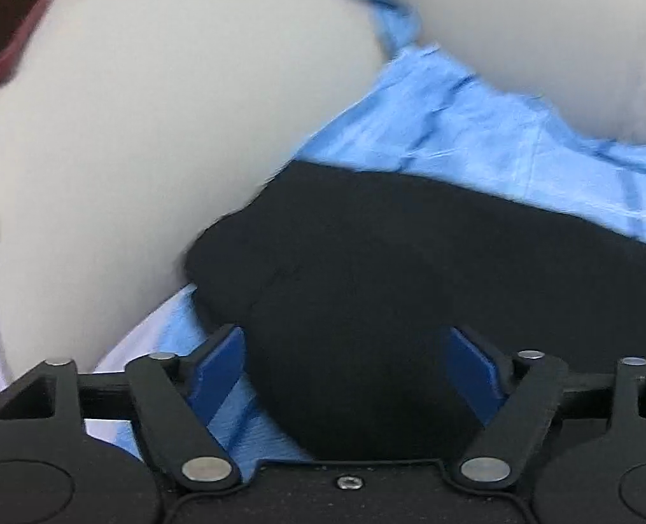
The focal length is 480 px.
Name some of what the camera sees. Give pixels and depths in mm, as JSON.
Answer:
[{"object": "black pants", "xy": [478, 275], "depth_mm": 264}]

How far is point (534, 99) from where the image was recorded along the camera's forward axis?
0.47 m

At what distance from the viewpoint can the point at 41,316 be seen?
0.719 feet

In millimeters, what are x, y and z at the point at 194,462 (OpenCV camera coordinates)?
(-19, 30, 65)

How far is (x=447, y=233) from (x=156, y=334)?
0.18 metres

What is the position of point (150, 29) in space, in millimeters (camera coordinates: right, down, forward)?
(-133, -172, 314)

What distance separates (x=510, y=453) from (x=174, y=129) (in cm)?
29.3

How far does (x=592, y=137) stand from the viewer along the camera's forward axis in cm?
45.6

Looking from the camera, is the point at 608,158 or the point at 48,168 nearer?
the point at 48,168

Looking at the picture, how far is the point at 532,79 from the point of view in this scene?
1.516 feet

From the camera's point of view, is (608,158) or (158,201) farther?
(608,158)

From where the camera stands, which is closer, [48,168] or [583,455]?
[583,455]

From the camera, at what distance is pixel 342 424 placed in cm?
20.8

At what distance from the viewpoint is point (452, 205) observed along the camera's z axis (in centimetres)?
29.3

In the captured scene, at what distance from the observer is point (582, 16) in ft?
1.36

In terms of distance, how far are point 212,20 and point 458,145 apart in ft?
0.82

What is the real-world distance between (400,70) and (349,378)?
0.35 meters

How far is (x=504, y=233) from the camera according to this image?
28.4cm
